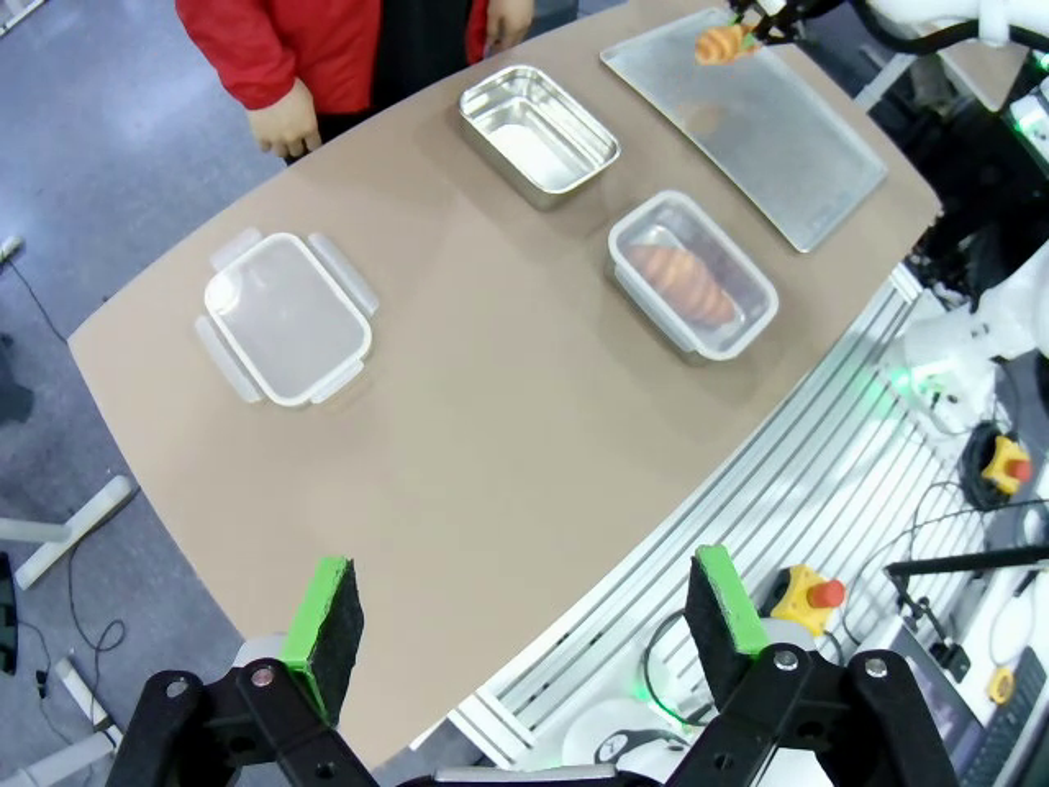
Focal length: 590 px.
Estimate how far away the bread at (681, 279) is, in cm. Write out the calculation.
Physical size: about 12.6 cm
Edge pixels: (650, 246), (723, 323)
Size in the image = sqrt((723 - 650)^2 + (323 - 246)^2) = 106 px
Depth = focal length * physical size / size in the image = 590 * 12.6 / 106 = 70.1 cm
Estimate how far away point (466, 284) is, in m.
0.642
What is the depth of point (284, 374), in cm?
58.4
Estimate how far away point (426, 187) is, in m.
0.666
